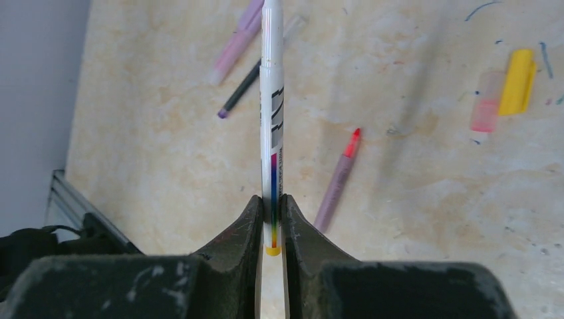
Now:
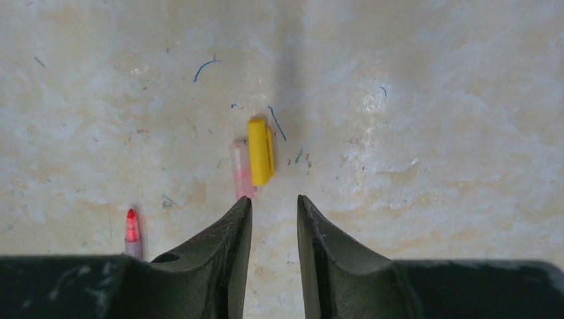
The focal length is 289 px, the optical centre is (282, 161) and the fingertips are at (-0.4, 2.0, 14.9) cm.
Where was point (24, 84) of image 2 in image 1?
[327, 26]
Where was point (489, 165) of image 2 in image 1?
out of view
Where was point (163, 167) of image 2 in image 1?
[403, 96]
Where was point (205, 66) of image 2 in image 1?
[482, 7]
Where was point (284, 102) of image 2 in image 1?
[561, 39]
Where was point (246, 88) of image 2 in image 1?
[520, 25]
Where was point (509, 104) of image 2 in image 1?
out of view
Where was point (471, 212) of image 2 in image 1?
out of view
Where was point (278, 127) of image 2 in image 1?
[546, 64]
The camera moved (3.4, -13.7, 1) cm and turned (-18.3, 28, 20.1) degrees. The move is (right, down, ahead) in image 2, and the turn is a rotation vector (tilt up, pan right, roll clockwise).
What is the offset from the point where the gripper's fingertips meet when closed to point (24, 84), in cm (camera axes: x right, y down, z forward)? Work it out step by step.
Match in image 1: (327, 26)
Lens distortion: small
With the camera's turn undone = (327, 26) rotated by (18.3, -28, -20.1) degrees = (84, -116)
Shift in y = -116 - 84 = -200 px
Pixels from centre = -116 - 161 = -277 px
Depth = (focal length * move down - pixels from centre * move ahead) / shift = (289 * (-13.7) - (-277) * 1) / (-200) = (-3959.3 - (-277)) / (-200) = -3682.3 / (-200) = 18.4 cm
Right of the camera ≈ -16.7 cm
Down from the camera ≈ -5.0 cm
From the fingertips = (right, down, depth) - fingertips = (-16.7, -5.0, 18.4) - (-0.4, 2.0, 14.9) = (-16.3, -7.0, 3.5) cm
Between the fingers? no
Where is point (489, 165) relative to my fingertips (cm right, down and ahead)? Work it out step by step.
Match in image 1: out of view, so can't triangulate
Depth by eye ≈ 18.1 cm
Right of the camera ≈ 13.2 cm
Down from the camera ≈ 0.3 cm
From the fingertips = (right, down, depth) - fingertips = (13.2, 0.3, 18.1) - (-0.4, 2.0, 14.9) = (13.6, -1.7, 3.2) cm
Between the fingers? no
